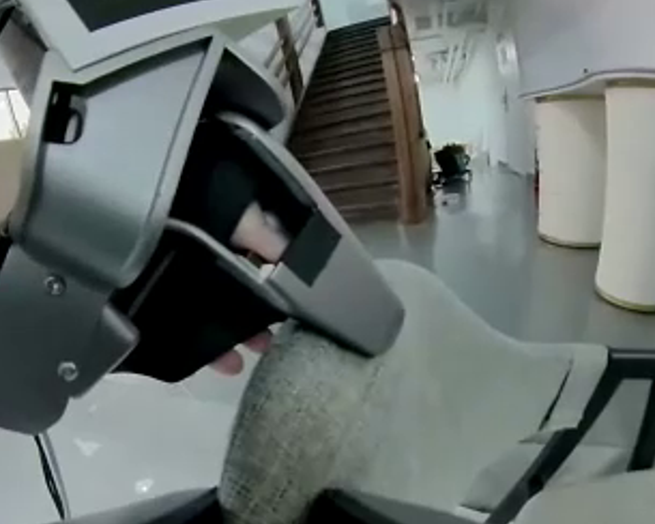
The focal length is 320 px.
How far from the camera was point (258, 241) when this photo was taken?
115 mm

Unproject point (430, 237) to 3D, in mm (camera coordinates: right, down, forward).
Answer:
(619, -158, 1978)

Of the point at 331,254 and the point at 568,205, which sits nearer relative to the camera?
the point at 331,254

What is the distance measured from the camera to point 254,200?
117 millimetres

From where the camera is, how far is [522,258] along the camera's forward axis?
1.47 m

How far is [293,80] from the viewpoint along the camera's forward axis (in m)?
3.99

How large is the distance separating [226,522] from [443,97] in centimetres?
651.8

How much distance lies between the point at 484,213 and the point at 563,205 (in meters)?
0.90

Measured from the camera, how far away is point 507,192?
311.3 cm

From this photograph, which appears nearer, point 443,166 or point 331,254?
point 331,254

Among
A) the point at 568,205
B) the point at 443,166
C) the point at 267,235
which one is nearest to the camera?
the point at 267,235

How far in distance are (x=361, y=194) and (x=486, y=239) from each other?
1.18m

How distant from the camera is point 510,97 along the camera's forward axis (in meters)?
3.85

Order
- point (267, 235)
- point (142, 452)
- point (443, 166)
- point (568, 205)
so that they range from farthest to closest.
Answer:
point (443, 166)
point (568, 205)
point (142, 452)
point (267, 235)

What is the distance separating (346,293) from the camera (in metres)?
0.12

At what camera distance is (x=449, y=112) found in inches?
218.26

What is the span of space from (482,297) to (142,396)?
1.26m

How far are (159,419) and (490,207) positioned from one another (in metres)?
2.69

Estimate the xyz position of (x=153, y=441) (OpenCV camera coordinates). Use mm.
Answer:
(-474, 481, 712)

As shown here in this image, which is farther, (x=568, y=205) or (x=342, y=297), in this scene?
(x=568, y=205)

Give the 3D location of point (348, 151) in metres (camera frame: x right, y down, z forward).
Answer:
(0.213, -1.054, 3.132)

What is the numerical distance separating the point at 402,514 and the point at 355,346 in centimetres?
7.0

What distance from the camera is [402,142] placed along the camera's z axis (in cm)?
212.9
